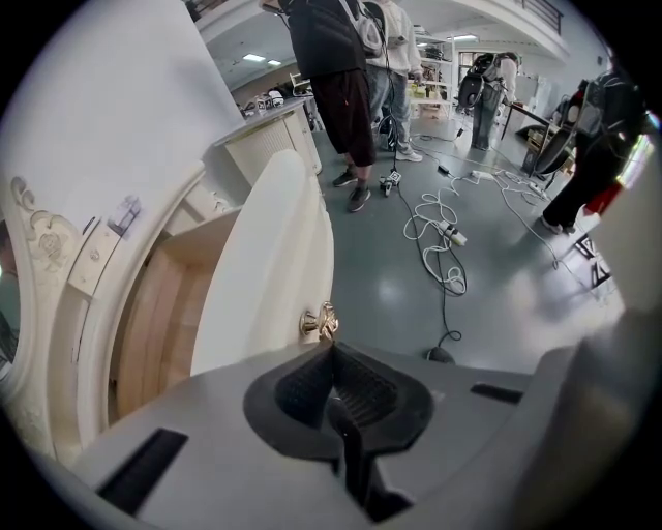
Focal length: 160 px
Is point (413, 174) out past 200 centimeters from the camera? no
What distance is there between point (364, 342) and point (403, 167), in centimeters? Straight line: 161.8 centimeters.
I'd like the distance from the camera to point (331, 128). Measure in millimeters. It's roughly 842 millimeters from the lens.
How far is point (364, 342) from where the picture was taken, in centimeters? Approximately 68.9 centimeters.
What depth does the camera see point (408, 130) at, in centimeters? 132.9 centimeters from the camera.
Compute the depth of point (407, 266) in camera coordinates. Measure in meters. I'd estimate 0.837 meters.
